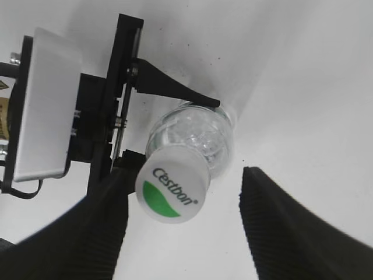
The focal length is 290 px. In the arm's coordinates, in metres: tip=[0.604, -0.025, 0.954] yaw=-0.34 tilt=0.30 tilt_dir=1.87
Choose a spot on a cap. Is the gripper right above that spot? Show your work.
Cap: pixel (172, 183)
Spot straight below the gripper: (185, 189)
Gap right in the image ≈ -0.005 m
Gap up in the image ≈ 0.002 m
Image right, in the arm's axes = (cos(yaw), sin(yaw)) = (cos(-0.34), sin(-0.34)) = (0.943, -0.333)
Image up, in the arm's axes = (-sin(yaw), cos(yaw)) = (0.333, 0.943)
Move = gap right × image right + gap up × image up = -0.005 × (0.943, -0.333) + 0.002 × (0.333, 0.943) = (-0.004, 0.004) m
Goal = tip + move = (0.604, -0.025) + (-0.004, 0.004) = (0.600, -0.021) m
Distance to move = √((-0.004)² + 0.004²) = 0.006 m
Lined up (within 0.02 m)? 0.006 < 0.02, so yes
